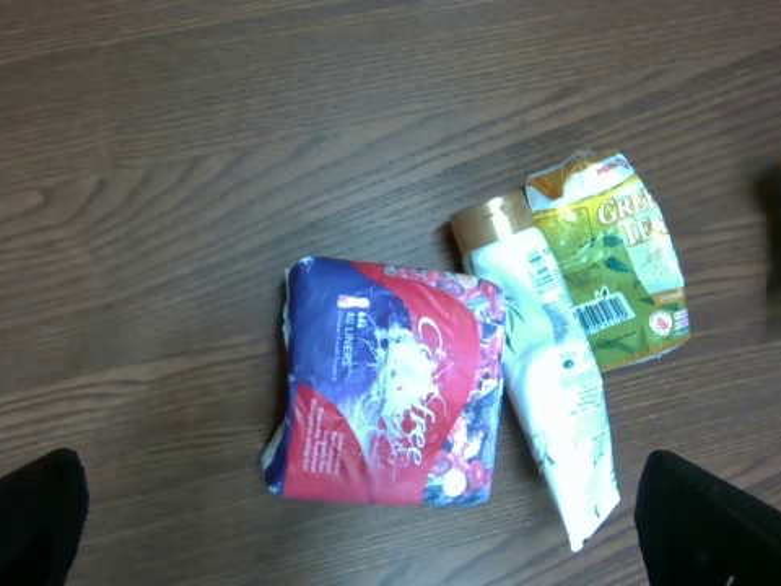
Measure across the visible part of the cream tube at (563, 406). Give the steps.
Real span ≈ 20.1 cm
Endpoints: (484, 203), (606, 516)
Apparent span = √((606 - 484)² + (516 - 203)²) = 336 px
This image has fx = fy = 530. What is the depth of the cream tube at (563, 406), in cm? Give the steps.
Depth = focal length × real span / apparent span = 530 × 20.1 / 336 = 31.7 cm
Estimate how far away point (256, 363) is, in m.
0.338
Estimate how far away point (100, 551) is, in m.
0.318
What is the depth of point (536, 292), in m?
0.313
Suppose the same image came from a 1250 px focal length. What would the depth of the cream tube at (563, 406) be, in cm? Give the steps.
Depth = focal length × real span / apparent span = 1250 × 20.1 / 336 = 74.8 cm
